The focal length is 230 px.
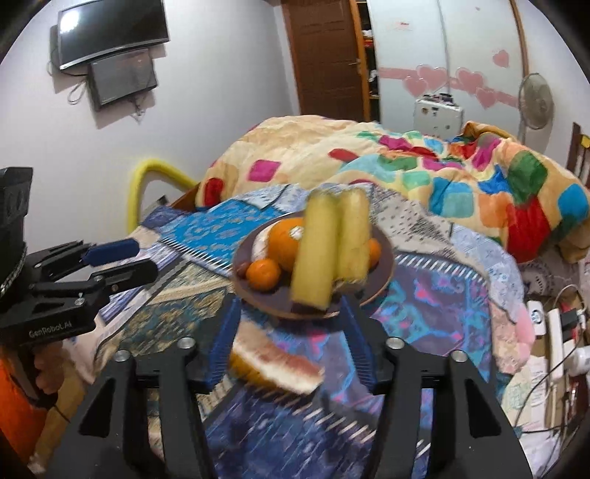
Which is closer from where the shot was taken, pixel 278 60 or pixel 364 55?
pixel 364 55

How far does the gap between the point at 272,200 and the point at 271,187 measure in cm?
4.0

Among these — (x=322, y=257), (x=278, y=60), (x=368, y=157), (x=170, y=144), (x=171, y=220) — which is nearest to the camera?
(x=322, y=257)

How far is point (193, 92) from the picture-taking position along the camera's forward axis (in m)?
1.214

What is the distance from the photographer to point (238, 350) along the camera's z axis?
0.158 metres

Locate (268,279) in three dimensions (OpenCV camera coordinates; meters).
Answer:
(-0.020, 0.035, 0.230)

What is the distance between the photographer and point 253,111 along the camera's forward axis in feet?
6.059

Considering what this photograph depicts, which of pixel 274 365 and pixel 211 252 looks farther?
pixel 211 252

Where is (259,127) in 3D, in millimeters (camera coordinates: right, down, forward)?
(-108, -436, 770)

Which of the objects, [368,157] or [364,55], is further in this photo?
[364,55]

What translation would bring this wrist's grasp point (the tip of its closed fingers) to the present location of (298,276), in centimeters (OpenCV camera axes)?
(0.7, -0.9, 6.3)

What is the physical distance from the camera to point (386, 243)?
0.256 metres

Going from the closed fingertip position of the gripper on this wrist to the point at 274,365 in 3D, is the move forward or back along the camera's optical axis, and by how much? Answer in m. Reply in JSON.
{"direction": "forward", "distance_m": 0.021}

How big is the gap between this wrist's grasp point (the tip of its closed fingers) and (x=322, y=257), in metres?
0.074

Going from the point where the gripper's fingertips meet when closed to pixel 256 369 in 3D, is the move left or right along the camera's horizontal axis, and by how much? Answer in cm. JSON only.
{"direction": "left", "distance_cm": 2.4}

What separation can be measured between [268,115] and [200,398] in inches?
94.82

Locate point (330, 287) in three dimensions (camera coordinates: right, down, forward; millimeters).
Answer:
(36, 36, 189)

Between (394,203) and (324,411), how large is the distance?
379 millimetres

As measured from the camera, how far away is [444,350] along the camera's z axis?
15.7 centimetres

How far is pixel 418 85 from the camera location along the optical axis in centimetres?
126.8

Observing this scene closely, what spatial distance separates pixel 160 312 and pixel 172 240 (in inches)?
6.50

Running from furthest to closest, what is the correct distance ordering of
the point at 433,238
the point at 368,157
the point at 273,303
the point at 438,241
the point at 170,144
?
the point at 170,144, the point at 368,157, the point at 433,238, the point at 438,241, the point at 273,303

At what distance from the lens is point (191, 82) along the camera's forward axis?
1167 mm

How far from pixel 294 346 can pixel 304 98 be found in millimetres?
2812

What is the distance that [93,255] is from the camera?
142 millimetres

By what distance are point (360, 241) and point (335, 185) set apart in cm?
28.6

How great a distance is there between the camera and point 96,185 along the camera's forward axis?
827 millimetres
